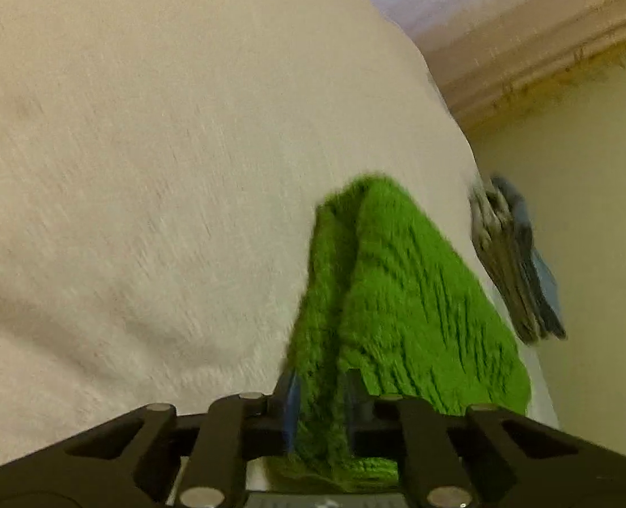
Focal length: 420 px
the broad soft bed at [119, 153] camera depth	0.181 m
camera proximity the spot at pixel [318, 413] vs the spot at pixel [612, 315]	the spot at pixel [318, 413]
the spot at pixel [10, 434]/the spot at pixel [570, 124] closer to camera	the spot at pixel [10, 434]
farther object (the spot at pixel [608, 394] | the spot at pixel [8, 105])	the spot at pixel [608, 394]
